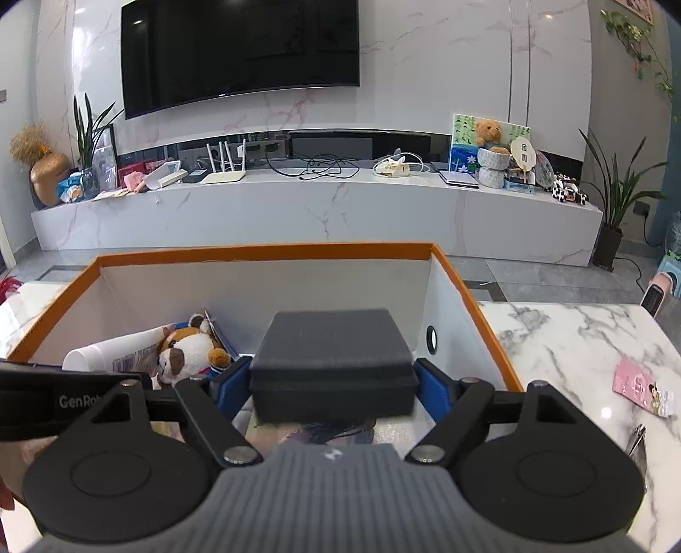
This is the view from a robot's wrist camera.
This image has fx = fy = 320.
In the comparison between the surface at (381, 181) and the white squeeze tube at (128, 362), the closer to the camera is the white squeeze tube at (128, 362).
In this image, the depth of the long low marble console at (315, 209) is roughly 1.27 meters.
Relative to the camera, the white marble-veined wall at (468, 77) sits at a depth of 1.10 meters.
